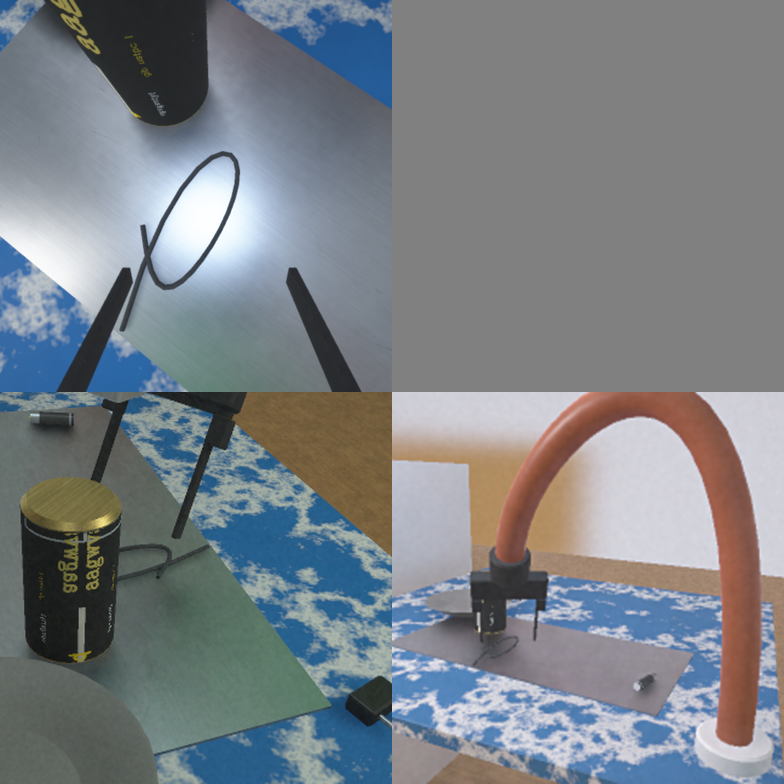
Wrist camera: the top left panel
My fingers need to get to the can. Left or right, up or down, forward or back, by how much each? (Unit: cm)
left: 2.6 cm, up: 10.9 cm, forward: 1.1 cm

